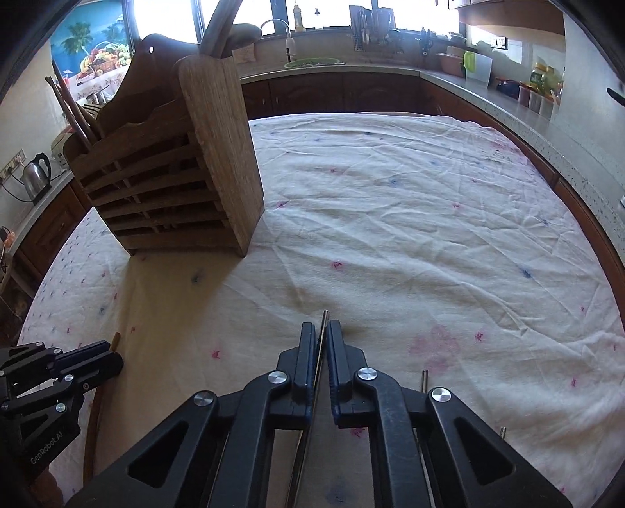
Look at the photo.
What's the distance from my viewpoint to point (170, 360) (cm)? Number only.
12.2
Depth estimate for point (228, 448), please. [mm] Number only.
46
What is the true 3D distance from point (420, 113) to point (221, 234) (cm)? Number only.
113.3
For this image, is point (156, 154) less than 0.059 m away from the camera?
no
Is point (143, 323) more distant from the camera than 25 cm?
no
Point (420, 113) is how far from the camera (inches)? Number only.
34.3
